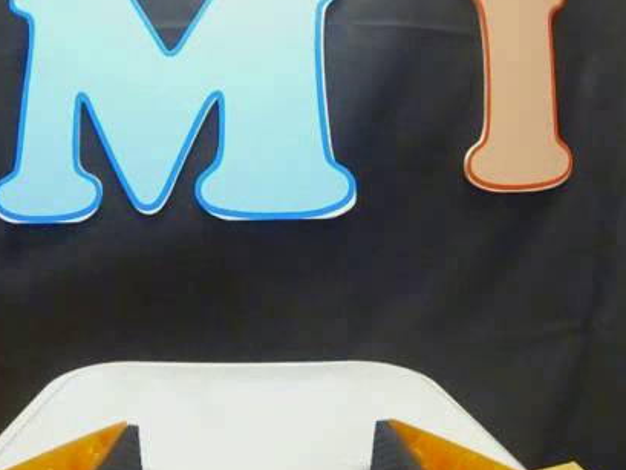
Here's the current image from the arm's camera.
Point <29, 328> is at a depth of 429mm.
From where the picture was taken, point <118, 80> is about 404mm away.
The camera is separated from point <553, 394> by 551mm.
Between point <118, 80> and point <29, 328>, the distance is 295mm.
Point <98, 360> is at a depth of 444mm.
Judging by eye, point <345, 257> is 467mm from the camera.
Seen from the camera, point <130, 303> lies at a depth of 439mm.
